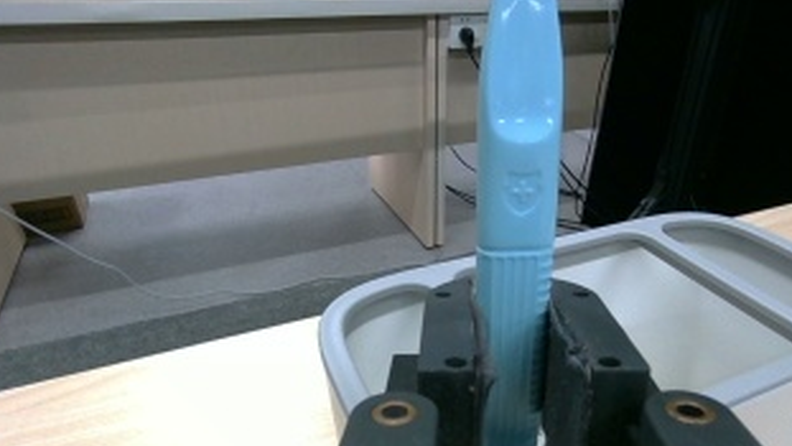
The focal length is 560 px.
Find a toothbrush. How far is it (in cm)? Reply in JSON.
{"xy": [520, 75], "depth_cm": 8.1}
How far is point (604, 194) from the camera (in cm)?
148.1
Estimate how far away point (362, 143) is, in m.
1.557
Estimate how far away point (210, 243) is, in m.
1.834
